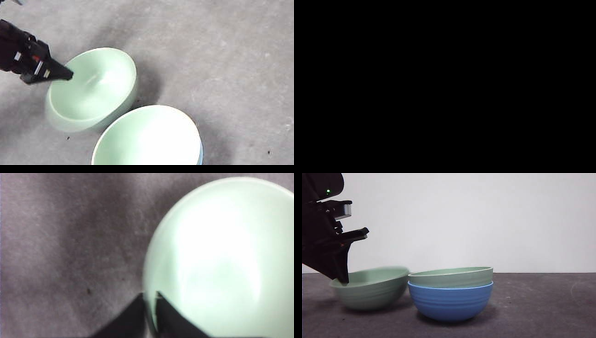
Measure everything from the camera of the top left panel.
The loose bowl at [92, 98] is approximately 13.8 cm in width.
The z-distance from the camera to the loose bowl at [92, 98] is 52.7 cm.
